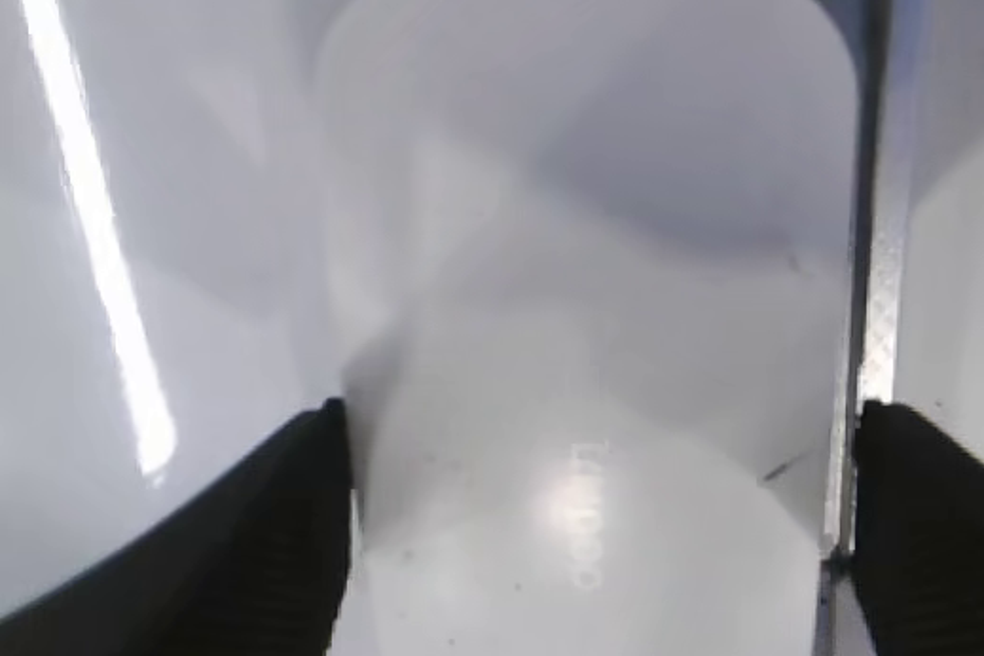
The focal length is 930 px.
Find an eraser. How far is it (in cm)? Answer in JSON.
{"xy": [588, 309], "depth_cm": 11.4}
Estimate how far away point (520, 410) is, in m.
0.119
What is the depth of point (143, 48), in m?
0.134
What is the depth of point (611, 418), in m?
0.119
